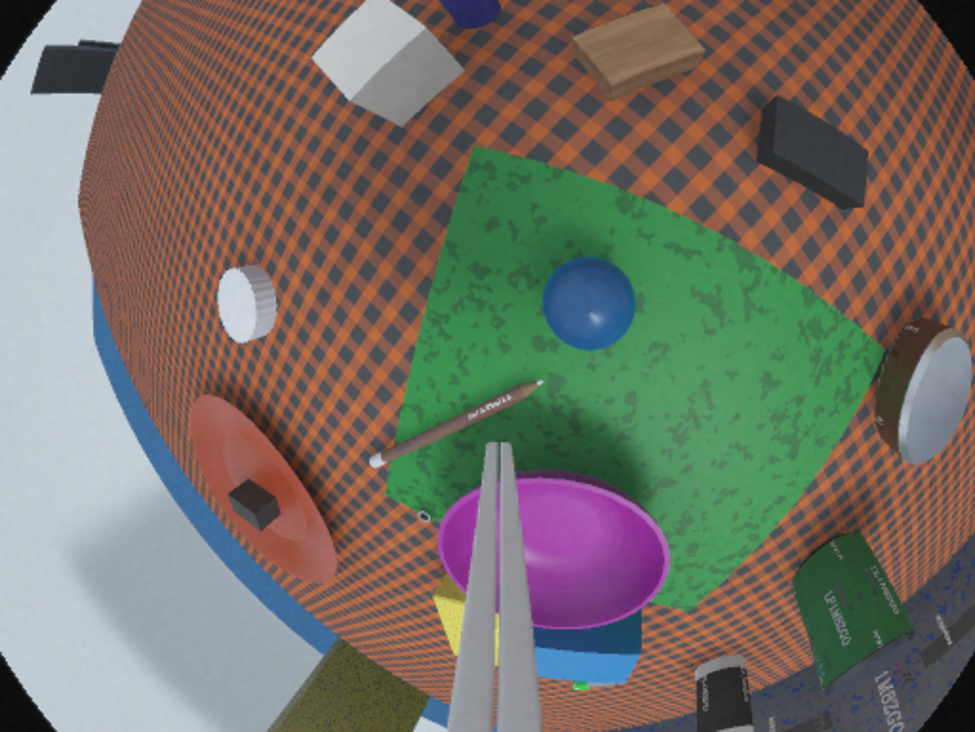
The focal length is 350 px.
Give me the depth of the cap. [inches] Tell me briefly.
8.1in.

Determine if the bowl at 570,548 is positioned left of the end effector. Reply YES or NO.
NO

Compute the lateral displacement of pixel 560,161 from the center of the fingertips. [inches] Answer in a sentence.
It comes to 1.1in right.

Which sits nearest the claw tips: the pen or the block at 591,650? Answer in a sentence.
It would be the pen.

